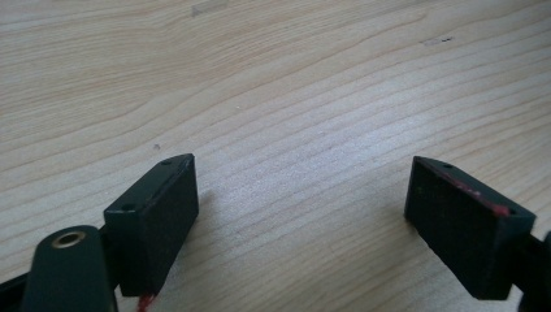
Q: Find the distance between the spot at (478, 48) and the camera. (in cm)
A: Around 14.7 cm.
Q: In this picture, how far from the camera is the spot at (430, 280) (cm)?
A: That's 9.6 cm.
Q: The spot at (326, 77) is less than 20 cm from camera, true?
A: Yep
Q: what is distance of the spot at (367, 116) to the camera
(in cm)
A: Depth: 12.7 cm.
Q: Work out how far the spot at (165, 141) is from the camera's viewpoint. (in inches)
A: 4.8 in, roughly.
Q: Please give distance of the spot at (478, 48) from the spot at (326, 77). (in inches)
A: Looks like 3.3 in.
